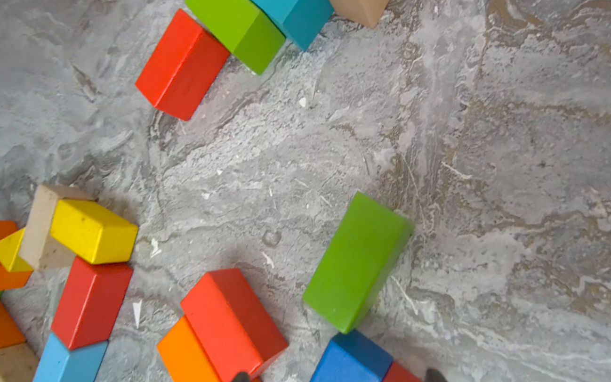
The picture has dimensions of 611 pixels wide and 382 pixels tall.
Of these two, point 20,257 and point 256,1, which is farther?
point 20,257

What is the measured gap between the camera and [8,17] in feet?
1.316

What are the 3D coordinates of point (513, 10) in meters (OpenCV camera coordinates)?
(0.109, -0.088, 0.159)

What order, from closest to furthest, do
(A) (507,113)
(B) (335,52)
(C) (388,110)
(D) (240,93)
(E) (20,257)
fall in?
1. (A) (507,113)
2. (C) (388,110)
3. (B) (335,52)
4. (D) (240,93)
5. (E) (20,257)

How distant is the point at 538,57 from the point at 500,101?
2.6 cm

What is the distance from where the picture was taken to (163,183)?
26.1 cm

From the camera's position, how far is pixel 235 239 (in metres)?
0.223

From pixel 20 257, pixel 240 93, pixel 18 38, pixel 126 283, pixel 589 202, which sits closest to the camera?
pixel 589 202

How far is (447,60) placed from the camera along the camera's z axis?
0.561 feet

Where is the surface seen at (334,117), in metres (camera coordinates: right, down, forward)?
(0.019, -0.043, 0.199)

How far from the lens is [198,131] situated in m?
0.249

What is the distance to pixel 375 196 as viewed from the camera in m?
0.181

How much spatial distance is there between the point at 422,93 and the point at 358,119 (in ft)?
0.128

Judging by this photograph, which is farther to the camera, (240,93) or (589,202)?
(240,93)

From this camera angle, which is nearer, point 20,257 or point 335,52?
point 335,52

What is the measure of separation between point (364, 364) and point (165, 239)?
176 millimetres

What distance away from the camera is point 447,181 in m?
0.164

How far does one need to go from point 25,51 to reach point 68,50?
0.078 metres

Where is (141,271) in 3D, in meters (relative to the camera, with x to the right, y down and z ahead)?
(-0.127, 0.060, 0.260)

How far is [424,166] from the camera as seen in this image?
17.1 centimetres

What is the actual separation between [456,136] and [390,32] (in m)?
0.072

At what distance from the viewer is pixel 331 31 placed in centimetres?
20.7

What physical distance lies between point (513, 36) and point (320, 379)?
0.627 feet
